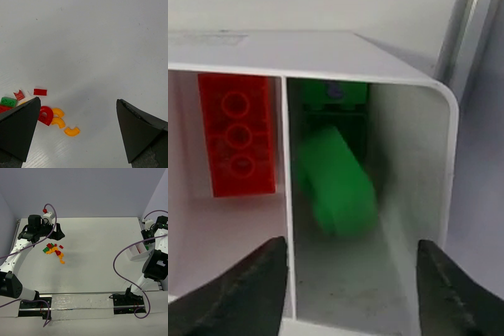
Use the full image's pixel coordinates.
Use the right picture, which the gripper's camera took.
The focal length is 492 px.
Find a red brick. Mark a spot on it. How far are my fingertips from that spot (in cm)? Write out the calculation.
Where the fingertips would meet: pixel (350, 249), depth ≈ 14.9 cm
Red brick: pixel (233, 136), depth ≈ 24.4 cm
Ahead = object depth - fingertip depth = 24.4 - 14.9 = 9.5 cm
Right of the fingertips ≈ -6.1 cm
Down from the fingertips ≈ -4.4 cm
Straight-line distance = sqrt(ahead^2 + right^2 + down^2) = sqrt(9.5^2 + (-6.1)^2 + (-4.4)^2) = 12.1 cm
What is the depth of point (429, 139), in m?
0.162
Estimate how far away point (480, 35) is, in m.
0.281
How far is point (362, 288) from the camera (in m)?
0.204
